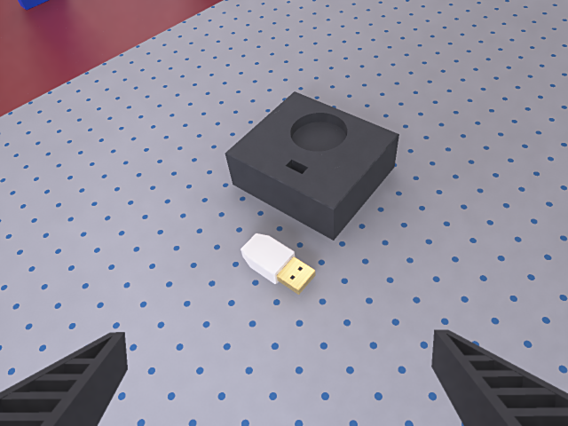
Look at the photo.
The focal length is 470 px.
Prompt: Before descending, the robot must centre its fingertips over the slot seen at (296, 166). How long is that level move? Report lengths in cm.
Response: 10.2

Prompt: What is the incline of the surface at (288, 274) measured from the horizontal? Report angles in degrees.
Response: 0

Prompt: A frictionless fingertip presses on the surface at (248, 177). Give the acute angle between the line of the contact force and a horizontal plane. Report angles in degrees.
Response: 0

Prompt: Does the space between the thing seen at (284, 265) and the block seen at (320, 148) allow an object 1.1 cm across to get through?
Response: Yes.

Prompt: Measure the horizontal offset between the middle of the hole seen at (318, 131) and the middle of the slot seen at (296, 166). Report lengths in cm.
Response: 2.6

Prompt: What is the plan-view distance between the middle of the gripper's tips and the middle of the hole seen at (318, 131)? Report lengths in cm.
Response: 12.6

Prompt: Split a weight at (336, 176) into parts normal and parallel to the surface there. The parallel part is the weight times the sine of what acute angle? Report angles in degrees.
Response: 0

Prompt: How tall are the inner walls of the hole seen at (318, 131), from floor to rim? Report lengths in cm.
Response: 0.6

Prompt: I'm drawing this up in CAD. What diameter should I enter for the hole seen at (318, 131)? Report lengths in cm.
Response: 2.8

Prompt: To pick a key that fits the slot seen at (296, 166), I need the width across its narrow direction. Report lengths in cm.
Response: 0.5

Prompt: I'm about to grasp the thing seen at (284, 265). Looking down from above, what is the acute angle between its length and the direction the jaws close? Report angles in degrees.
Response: 40

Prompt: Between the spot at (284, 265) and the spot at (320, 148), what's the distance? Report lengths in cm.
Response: 6.4

